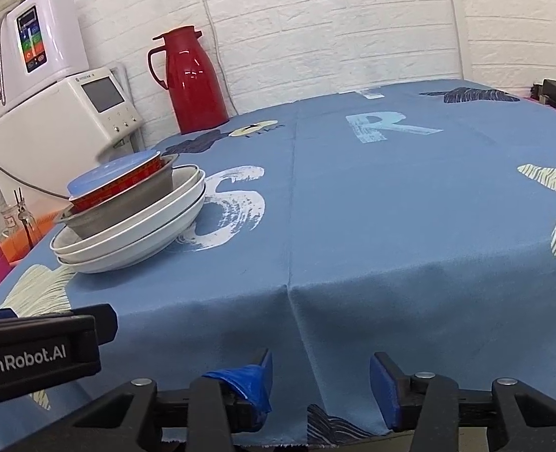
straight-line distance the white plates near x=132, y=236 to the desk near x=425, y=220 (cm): 23.8
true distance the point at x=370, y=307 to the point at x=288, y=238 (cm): 9.6
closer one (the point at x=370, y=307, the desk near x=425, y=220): point at x=370, y=307
